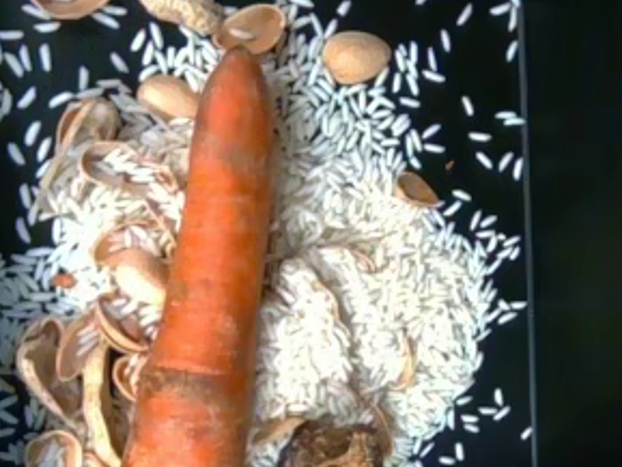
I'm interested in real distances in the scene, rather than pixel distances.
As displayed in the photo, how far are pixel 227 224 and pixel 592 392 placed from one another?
0.125 meters

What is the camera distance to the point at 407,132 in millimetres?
213

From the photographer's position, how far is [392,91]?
212mm

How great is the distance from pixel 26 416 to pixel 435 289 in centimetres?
12.4

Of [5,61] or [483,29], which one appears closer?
[5,61]

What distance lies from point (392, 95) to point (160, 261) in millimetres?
83

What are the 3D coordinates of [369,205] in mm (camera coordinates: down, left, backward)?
(-8, -18, -211)

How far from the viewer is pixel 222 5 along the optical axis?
0.201 metres

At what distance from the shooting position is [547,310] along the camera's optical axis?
223 millimetres

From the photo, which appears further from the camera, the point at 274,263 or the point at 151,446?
the point at 274,263

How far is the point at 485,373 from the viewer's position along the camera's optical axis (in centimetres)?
22.7

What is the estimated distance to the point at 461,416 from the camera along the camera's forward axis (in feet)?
0.743

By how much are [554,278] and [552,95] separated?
5.8cm

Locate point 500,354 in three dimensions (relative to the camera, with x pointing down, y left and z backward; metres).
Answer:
(0.040, -0.064, -0.227)

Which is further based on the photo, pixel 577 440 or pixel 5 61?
pixel 577 440

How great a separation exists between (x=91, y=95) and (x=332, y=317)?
89 mm

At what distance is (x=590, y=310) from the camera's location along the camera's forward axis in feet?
0.682

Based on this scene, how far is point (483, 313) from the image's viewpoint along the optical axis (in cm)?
22.4

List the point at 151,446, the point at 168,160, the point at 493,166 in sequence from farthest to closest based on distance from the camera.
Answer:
the point at 493,166 → the point at 168,160 → the point at 151,446

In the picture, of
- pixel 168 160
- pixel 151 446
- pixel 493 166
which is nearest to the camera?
pixel 151 446

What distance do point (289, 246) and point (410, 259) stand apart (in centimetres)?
3.8

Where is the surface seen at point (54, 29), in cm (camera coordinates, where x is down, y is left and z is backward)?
(-5.2, 6.5, -19.5)

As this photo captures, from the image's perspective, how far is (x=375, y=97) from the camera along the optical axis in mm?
211
